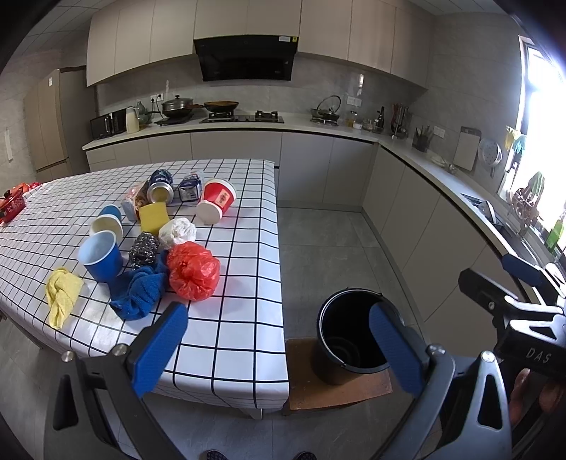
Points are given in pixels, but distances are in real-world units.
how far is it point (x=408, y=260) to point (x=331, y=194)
0.97 meters
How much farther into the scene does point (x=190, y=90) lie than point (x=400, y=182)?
0.32 meters
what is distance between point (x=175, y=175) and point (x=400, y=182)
1.47 meters
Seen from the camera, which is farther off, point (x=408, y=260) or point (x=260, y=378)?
Point (x=408, y=260)
